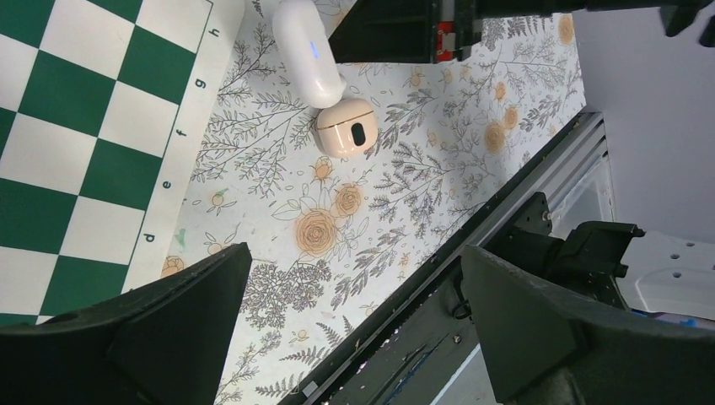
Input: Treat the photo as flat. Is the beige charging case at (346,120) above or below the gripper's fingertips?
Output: above
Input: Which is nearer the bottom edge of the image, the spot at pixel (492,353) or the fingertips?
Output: the spot at pixel (492,353)
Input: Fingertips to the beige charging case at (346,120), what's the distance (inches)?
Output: 6.6
